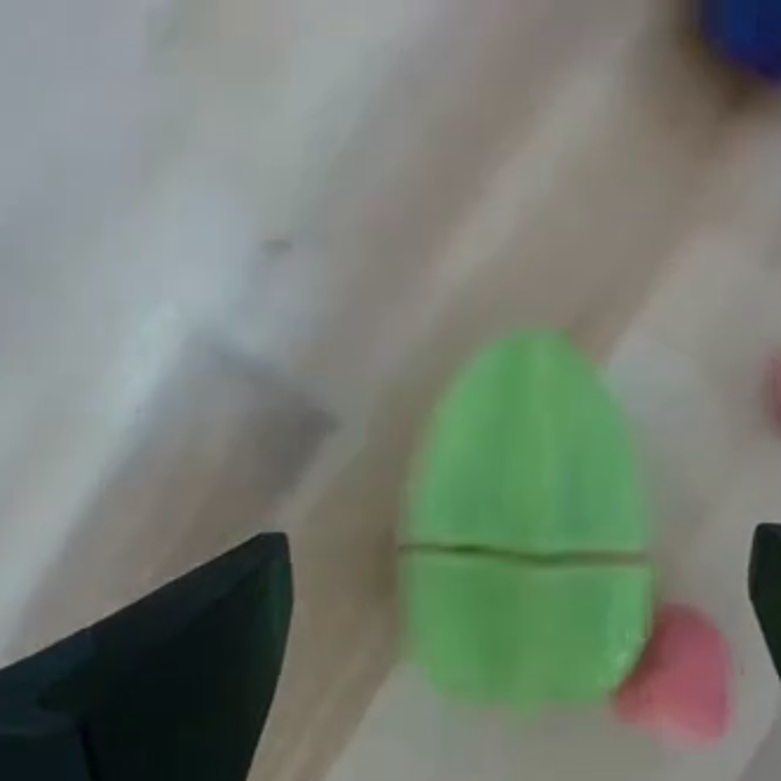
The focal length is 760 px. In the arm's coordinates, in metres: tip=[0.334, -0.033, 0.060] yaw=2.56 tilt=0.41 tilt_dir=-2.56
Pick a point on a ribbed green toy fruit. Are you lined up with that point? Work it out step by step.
Ribbed green toy fruit: at (526, 524)
Spot straight below the gripper: (469, 535)
Offset right in the image: about 0.010 m
Offset up in the image: about 0.003 m
Image right, in the arm's axes = (cos(yaw), sin(yaw)) = (cos(2.56), sin(2.56)) = (-0.836, 0.549)
Image up, in the arm's axes = (-sin(yaw), cos(yaw)) = (-0.549, -0.836)
Move = offset right * image right + offset up * image up = 0.010 * (-0.836, 0.549) + 0.003 * (-0.549, -0.836) = (-0.010, 0.003) m
New position = tip + move = (0.334, -0.033) + (-0.010, 0.003) = (0.324, -0.030) m
Distance to move = sqrt((-0.010)^2 + 0.003^2) = 0.010 m
Lined up (within 0.02 m)? 0.010 < 0.02, so yes
